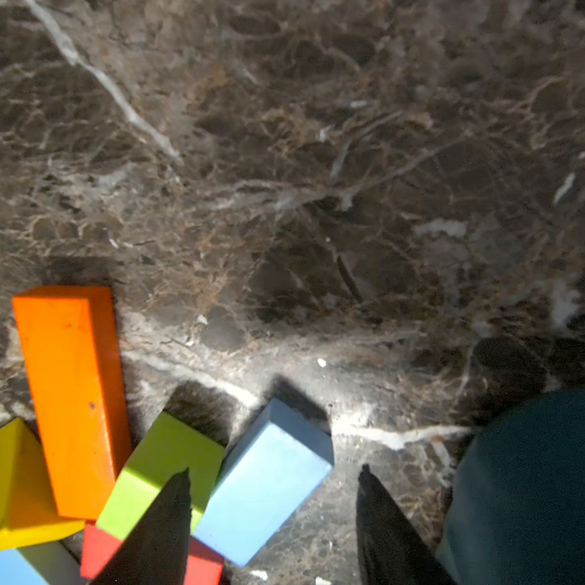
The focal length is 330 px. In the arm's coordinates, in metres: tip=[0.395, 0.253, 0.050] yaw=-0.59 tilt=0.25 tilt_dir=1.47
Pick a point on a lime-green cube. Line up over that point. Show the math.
Lime-green cube: at (161, 466)
Where the gripper would land: (279, 442)
Gap right in the image ≈ -0.040 m
Gap up in the image ≈ -0.008 m
Image right, in the arm's axes = (cos(yaw), sin(yaw)) = (cos(-0.59), sin(-0.59)) = (0.831, -0.556)
Image up, in the arm's axes = (-sin(yaw), cos(yaw)) = (0.556, 0.831)
Move = gap right × image right + gap up × image up = -0.040 × (0.831, -0.556) + (-0.008) × (0.556, 0.831) = (-0.038, 0.016) m
Target = tip + move = (0.395, 0.253) + (-0.038, 0.016) = (0.357, 0.269) m
Length of the move = √((-0.038)² + 0.016²) = 0.041 m
Lined up to begin with (within 0.02 m)? 0.041 ≥ 0.02, so no
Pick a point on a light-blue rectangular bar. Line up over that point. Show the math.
Light-blue rectangular bar: at (264, 499)
Where the gripper would land: (279, 442)
Gap right in the image ≈ -0.005 m
Gap up in the image ≈ -0.024 m
Image right, in the arm's axes = (cos(yaw), sin(yaw)) = (cos(-0.59), sin(-0.59)) = (0.831, -0.556)
Image up, in the arm's axes = (-sin(yaw), cos(yaw)) = (0.556, 0.831)
Move = gap right × image right + gap up × image up = -0.005 × (0.831, -0.556) + (-0.024) × (0.556, 0.831) = (-0.017, -0.017) m
Target = tip + move = (0.395, 0.253) + (-0.017, -0.017) = (0.378, 0.236) m
Length of the move = √((-0.017)² + (-0.017)²) = 0.024 m
Lined up to begin with (within 0.02 m)? 0.024 ≥ 0.02, so no
